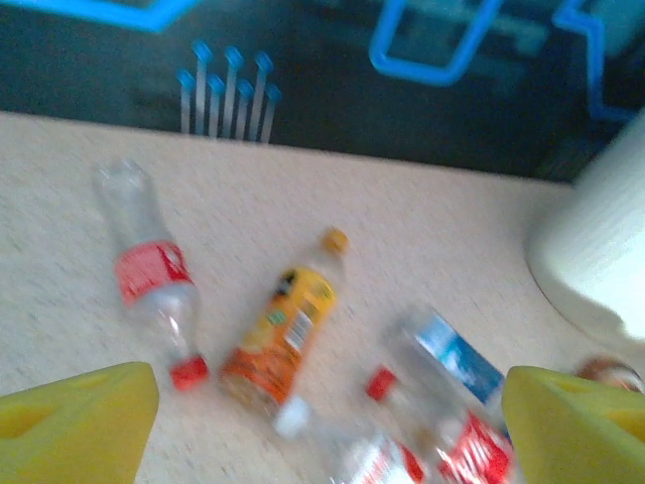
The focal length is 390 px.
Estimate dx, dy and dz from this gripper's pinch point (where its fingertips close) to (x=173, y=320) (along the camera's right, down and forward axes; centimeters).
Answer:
(-13.1, 3.5, 24.9)

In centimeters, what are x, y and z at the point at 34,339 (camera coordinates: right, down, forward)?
(-25.1, 8.5, 33.9)

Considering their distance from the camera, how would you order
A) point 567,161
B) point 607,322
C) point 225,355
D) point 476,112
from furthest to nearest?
point 567,161, point 476,112, point 607,322, point 225,355

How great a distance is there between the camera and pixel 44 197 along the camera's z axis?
16.77 inches

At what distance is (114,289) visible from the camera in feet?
1.261

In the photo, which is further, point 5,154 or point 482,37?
point 482,37

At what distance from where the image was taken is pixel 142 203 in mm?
395

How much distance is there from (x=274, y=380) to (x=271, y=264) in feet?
0.533

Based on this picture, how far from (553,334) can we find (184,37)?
580mm

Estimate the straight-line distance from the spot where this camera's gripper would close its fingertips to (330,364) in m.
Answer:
0.318

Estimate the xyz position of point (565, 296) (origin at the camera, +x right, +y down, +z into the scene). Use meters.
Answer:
(0.320, 0.073, 0.511)

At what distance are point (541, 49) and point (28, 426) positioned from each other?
2.088ft

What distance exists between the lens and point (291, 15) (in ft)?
1.460

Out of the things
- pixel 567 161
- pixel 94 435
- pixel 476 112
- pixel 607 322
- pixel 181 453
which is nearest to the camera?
pixel 94 435

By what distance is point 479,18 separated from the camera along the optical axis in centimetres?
47.6

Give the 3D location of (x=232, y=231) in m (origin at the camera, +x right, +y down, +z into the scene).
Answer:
(-0.107, -0.012, 0.466)

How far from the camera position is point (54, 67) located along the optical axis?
0.452 metres

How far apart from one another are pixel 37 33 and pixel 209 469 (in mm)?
477

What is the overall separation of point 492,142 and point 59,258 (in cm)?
61.9

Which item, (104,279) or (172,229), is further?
(172,229)

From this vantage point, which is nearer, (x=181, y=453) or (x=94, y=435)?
(x=94, y=435)

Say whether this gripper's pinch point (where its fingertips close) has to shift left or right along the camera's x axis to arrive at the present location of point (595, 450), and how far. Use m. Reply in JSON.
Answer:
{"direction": "right", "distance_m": 0.042}

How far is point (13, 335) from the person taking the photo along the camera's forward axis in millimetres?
336

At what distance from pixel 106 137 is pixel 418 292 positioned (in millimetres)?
444

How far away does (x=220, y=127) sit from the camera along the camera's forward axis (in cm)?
54.4

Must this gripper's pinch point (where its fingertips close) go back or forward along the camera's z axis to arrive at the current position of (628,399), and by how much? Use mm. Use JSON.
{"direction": "back", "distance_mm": 22}

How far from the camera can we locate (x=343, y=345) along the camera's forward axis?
41.4 centimetres
